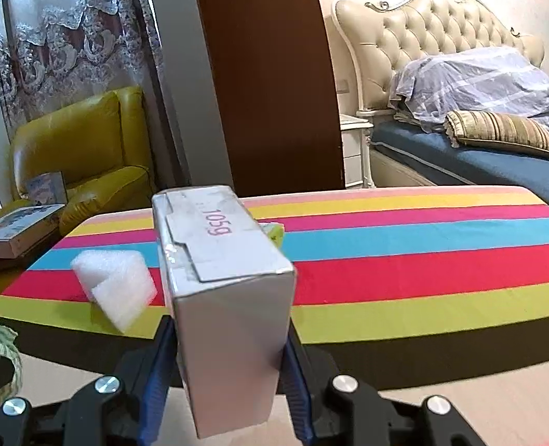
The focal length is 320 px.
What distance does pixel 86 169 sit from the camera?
4.412ft

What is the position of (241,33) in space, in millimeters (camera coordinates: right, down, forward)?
(-58, -414, 608)

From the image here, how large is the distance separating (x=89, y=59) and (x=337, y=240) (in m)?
1.829

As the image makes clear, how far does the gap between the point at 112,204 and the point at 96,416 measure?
3.426 feet

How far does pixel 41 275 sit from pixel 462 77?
1.865 m

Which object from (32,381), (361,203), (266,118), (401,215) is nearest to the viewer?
(32,381)

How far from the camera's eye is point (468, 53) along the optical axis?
1422mm

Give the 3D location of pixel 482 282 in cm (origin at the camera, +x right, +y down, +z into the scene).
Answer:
(19.3, 4.9, 24.5)

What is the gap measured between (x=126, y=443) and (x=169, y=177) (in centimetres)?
178.7

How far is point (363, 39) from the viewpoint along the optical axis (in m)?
1.636

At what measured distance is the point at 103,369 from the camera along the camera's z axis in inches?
8.18

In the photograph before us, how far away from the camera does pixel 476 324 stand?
20.5cm

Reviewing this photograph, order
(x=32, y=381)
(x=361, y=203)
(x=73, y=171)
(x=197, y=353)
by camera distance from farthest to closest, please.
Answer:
(x=73, y=171) → (x=361, y=203) → (x=32, y=381) → (x=197, y=353)

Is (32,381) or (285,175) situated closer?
(32,381)

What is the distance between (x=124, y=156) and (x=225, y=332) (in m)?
1.520

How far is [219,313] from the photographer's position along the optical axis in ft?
0.281

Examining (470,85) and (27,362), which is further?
(470,85)

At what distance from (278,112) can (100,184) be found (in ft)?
2.354

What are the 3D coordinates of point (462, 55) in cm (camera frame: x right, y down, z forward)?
(110.1, -95.4, 140.6)

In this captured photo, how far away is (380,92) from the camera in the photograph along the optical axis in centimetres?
177.6

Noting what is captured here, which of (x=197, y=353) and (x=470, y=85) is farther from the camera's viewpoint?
(x=470, y=85)

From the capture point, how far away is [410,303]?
24.1cm

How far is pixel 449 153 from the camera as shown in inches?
45.56
